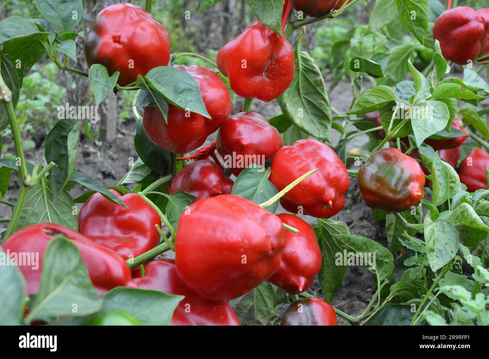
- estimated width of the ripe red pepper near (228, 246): 78 mm
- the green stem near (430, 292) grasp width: 4 mm
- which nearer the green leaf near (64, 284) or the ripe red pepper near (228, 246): the green leaf
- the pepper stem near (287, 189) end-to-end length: 57 mm
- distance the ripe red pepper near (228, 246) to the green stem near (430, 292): 233 mm
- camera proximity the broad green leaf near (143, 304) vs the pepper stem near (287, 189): the broad green leaf
